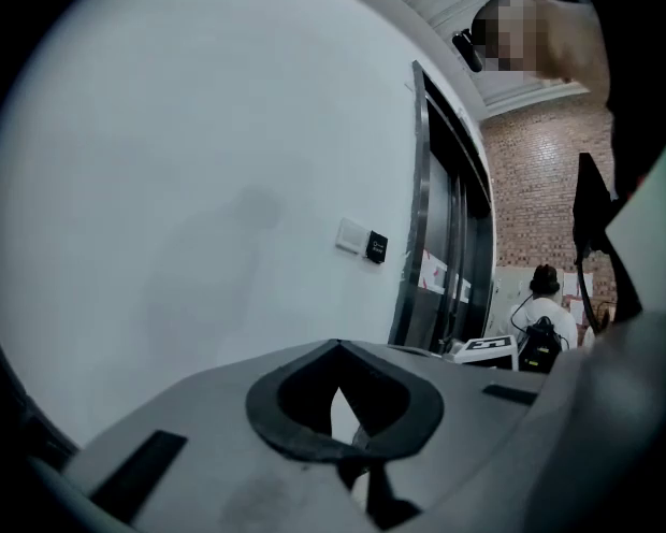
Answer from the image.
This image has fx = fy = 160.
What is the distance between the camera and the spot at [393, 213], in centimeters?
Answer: 55.6 centimeters
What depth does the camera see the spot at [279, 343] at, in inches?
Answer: 14.6 inches
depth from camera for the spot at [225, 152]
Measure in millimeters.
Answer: 282 millimeters
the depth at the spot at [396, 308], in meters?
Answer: 0.572 meters
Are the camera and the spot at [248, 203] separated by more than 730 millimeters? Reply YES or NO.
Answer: NO
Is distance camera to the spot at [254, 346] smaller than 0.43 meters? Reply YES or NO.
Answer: YES
